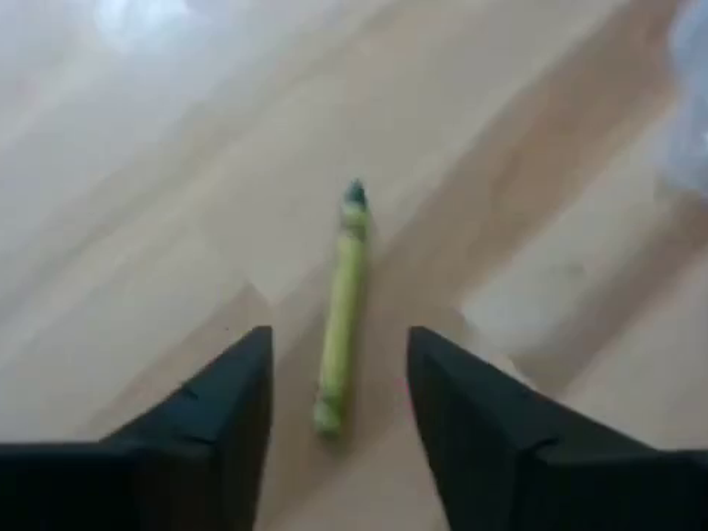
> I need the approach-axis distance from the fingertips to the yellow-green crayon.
I'd say 5.5 centimeters.
